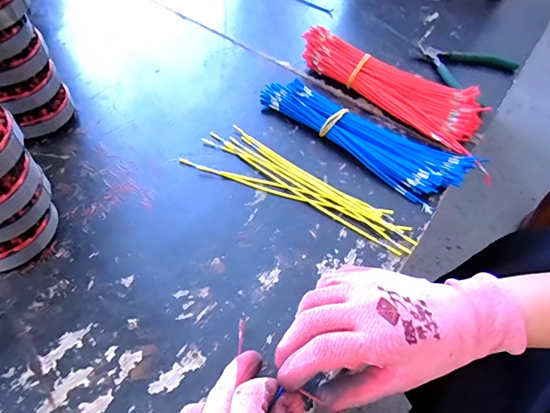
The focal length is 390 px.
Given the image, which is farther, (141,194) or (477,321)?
(141,194)

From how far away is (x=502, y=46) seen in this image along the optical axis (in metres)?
0.606

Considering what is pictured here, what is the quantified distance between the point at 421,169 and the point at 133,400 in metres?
0.355

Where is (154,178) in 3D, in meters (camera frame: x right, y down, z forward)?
(-0.131, -0.030, 0.420)

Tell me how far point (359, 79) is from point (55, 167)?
38.1 centimetres

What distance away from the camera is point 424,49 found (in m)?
0.587

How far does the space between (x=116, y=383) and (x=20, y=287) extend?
0.129 m

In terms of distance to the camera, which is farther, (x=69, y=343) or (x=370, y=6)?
(x=370, y=6)

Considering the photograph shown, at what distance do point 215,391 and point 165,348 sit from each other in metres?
0.089

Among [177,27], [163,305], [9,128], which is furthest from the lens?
[177,27]

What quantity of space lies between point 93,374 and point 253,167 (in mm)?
250

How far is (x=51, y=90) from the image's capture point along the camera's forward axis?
43.5cm

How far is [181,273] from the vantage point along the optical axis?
359 mm

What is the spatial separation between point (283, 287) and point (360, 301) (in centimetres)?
11.7

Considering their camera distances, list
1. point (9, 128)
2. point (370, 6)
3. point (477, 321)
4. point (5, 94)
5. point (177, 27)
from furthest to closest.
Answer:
point (370, 6), point (177, 27), point (5, 94), point (9, 128), point (477, 321)

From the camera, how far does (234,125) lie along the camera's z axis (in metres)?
0.470

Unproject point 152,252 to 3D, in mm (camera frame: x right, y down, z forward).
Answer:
(-117, 44, 370)

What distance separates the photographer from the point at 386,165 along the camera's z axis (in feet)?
1.428

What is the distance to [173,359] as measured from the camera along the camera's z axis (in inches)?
12.26

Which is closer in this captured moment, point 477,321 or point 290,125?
point 477,321

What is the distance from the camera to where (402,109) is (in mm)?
485

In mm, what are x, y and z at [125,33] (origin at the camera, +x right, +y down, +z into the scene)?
(-223, -258, 575)

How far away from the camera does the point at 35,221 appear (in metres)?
0.346
